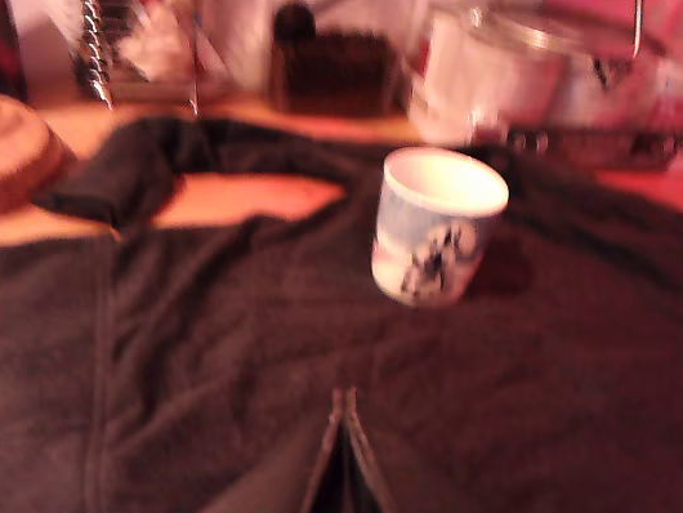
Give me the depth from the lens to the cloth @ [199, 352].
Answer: 32.8 centimetres
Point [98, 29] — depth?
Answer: 56.4 centimetres
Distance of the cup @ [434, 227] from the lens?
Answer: 36.8 centimetres
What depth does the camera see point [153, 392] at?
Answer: 30.1 centimetres
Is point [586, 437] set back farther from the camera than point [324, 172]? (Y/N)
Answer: N
